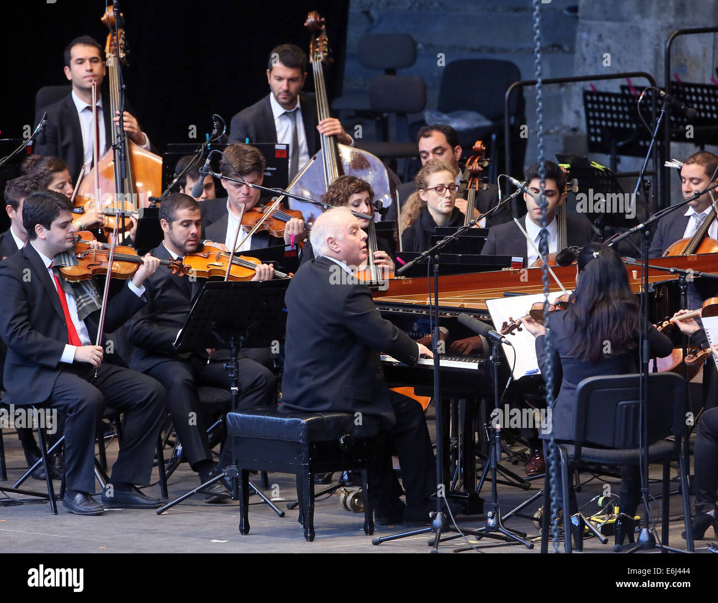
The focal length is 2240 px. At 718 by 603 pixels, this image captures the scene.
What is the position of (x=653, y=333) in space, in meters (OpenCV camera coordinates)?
(1.08, 0.12, 8.22)

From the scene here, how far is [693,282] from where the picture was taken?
10328mm

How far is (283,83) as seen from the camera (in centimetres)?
1306

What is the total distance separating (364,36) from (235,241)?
6978mm

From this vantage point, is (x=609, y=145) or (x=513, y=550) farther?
(x=609, y=145)

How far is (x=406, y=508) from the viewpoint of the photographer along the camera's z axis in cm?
939

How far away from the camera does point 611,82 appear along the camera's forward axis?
20.1 m

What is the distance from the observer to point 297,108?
13.4 m

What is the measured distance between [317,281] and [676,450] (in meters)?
1.68

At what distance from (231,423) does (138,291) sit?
1.53 meters

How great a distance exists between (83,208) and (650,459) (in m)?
4.63

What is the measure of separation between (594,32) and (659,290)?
1038cm

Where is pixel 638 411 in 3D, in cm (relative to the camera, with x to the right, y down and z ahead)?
(98, 38, 785)

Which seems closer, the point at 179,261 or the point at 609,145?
the point at 179,261

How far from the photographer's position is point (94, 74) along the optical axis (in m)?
12.9

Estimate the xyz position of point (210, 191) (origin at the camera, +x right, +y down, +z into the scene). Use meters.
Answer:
(-0.91, -0.68, 13.76)

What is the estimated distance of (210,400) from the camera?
424 inches

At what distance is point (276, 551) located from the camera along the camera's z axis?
8492 millimetres

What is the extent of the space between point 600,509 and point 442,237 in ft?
5.52

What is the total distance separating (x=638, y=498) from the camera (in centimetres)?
866
